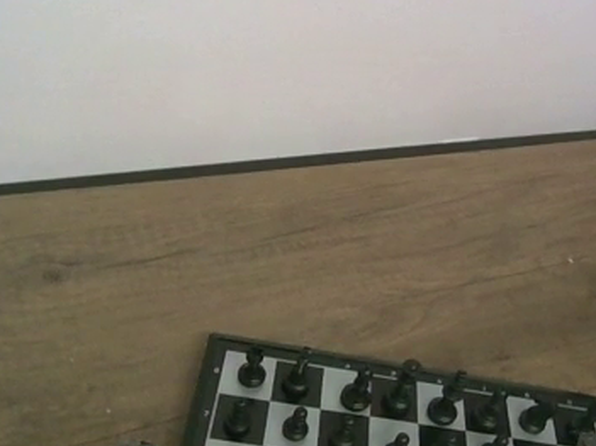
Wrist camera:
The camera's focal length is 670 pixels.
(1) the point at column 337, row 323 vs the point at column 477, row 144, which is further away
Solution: The point at column 477, row 144.
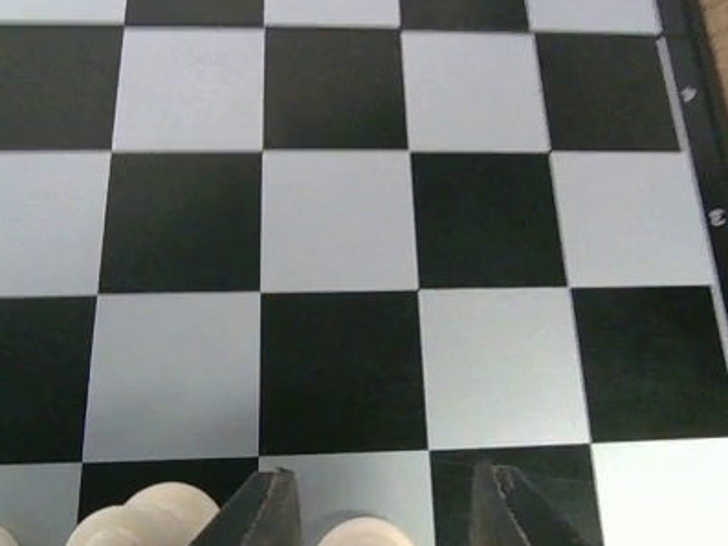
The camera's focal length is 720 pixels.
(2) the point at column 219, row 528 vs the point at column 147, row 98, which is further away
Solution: The point at column 147, row 98.
